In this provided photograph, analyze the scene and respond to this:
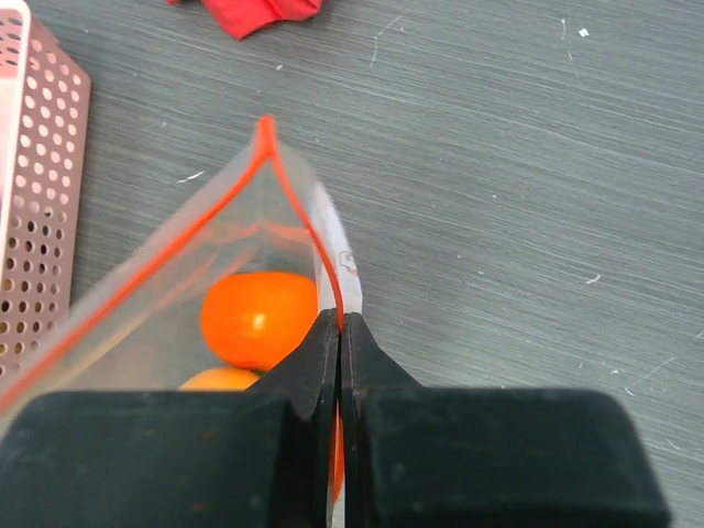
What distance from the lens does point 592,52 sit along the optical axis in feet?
1.186

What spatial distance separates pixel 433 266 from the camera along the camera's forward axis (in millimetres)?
350

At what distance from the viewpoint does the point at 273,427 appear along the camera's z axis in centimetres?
3.9

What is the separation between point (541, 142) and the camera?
14.00 inches

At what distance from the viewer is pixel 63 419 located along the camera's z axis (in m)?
0.034

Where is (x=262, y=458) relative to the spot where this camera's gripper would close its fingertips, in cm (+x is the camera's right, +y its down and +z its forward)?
(-0.5, -0.2, -11.5)

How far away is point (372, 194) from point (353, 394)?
0.294 meters

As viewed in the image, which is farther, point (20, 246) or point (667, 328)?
point (667, 328)

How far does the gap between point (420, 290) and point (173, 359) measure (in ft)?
0.694

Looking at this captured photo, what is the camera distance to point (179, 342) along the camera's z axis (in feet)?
1.174

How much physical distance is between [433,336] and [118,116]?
1.098 feet

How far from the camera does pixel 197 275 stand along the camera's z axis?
0.368m

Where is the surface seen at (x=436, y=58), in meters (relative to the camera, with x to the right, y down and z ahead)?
(0.077, -0.181, 0.369)

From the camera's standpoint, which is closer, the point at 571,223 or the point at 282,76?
the point at 571,223

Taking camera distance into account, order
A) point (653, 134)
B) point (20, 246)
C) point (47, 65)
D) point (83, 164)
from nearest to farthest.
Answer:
point (20, 246), point (47, 65), point (653, 134), point (83, 164)

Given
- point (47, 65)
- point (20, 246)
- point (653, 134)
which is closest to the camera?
point (20, 246)

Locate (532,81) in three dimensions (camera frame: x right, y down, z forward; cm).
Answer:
(15.8, -15.8, 36.2)

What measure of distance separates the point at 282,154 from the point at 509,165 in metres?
0.191

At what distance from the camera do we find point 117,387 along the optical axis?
36.1cm

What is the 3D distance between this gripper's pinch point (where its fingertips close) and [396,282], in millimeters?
205

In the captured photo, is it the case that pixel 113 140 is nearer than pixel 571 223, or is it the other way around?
pixel 571 223

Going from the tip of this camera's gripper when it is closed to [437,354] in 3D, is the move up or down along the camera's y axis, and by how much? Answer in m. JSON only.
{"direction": "down", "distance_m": 0.050}

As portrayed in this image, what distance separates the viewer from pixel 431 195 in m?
0.356

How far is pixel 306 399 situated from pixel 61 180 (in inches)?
14.31

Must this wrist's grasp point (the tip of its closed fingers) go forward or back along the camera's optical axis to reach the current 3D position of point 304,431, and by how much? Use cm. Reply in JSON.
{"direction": "back", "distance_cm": 10.4}

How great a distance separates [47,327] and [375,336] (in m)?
0.261

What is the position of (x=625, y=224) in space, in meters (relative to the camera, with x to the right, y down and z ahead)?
(0.224, -0.035, 0.344)
